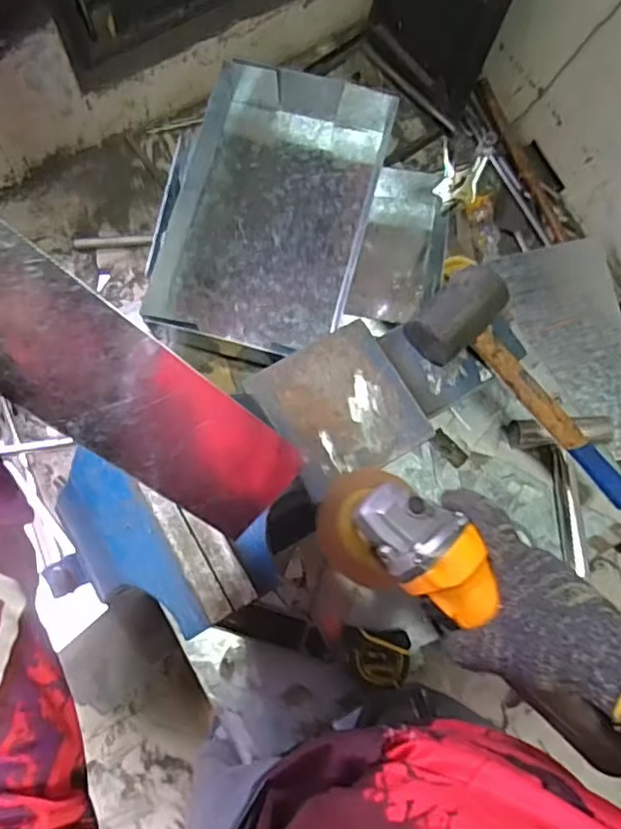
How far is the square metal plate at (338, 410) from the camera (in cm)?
66.0
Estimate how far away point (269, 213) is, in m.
0.791
